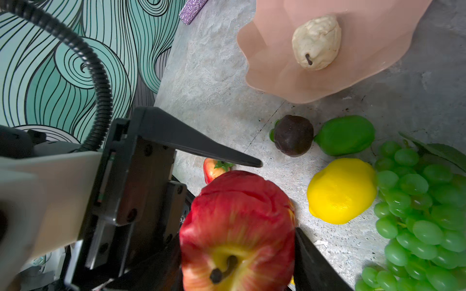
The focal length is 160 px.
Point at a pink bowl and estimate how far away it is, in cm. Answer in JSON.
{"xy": [377, 23], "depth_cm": 21.7}
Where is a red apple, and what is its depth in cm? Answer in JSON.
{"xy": [237, 231], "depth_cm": 7.3}
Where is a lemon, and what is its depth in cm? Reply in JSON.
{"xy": [342, 189], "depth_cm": 18.4}
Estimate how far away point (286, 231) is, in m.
0.08
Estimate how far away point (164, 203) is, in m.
0.14
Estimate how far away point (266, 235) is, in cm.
7.4
